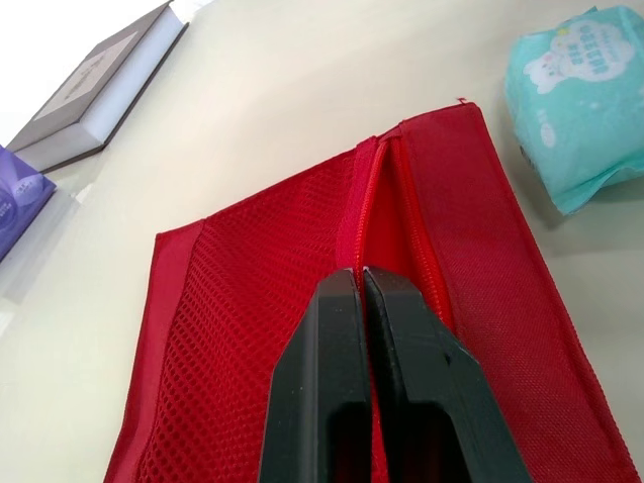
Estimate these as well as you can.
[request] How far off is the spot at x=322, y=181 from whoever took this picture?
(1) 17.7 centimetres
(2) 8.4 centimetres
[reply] (1)
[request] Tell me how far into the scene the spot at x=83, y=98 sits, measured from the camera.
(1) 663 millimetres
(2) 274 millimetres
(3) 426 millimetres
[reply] (3)
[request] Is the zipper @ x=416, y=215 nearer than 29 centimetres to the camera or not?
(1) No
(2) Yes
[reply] (2)
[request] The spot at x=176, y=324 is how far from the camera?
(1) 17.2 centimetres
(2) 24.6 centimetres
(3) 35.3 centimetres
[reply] (1)
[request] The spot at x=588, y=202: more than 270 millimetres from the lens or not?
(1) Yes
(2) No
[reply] (2)
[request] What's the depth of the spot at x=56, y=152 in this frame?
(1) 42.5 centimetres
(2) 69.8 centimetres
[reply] (1)
